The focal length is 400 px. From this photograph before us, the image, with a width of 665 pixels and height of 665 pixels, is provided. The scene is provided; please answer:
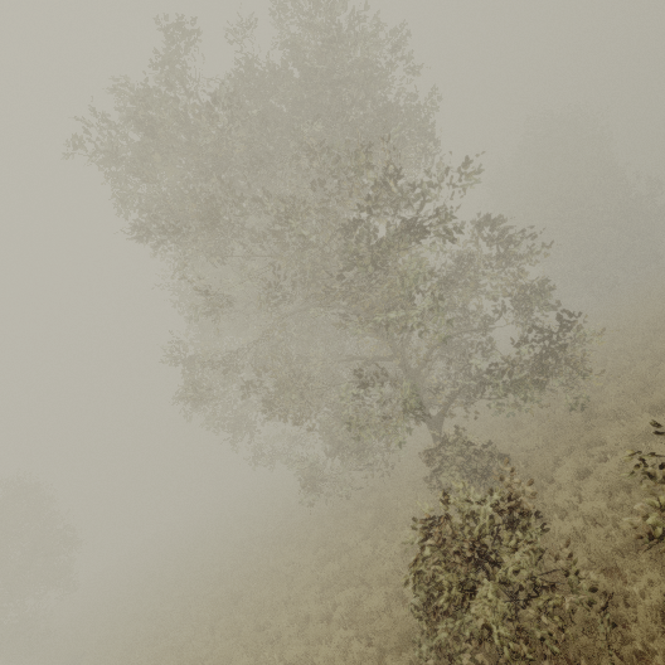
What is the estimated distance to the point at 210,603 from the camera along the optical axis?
52.5ft

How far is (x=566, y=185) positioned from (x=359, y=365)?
108 ft

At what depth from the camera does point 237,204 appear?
11.1 meters

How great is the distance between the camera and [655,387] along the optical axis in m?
13.1

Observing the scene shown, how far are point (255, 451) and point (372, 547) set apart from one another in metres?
12.3

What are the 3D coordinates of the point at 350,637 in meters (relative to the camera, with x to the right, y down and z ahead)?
(0.43, 7.17, 9.04)

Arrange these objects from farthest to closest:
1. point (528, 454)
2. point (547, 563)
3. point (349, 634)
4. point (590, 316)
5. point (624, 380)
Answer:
point (590, 316) → point (624, 380) → point (528, 454) → point (349, 634) → point (547, 563)

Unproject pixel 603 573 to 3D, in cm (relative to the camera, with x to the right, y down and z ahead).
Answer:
(512, 455, 714)

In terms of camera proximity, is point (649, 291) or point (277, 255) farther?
point (649, 291)

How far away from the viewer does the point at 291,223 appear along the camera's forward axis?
9.62 meters

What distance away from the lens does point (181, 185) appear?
41.9 feet

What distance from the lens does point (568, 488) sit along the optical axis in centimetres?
988

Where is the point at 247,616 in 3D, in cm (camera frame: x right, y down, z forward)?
(-286, 961, 1322)

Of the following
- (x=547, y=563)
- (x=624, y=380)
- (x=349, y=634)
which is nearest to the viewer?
(x=547, y=563)

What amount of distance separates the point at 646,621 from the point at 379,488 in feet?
48.9

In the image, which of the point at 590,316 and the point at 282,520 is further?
the point at 590,316

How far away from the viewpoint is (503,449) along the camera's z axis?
591 inches

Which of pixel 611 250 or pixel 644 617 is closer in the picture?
pixel 644 617
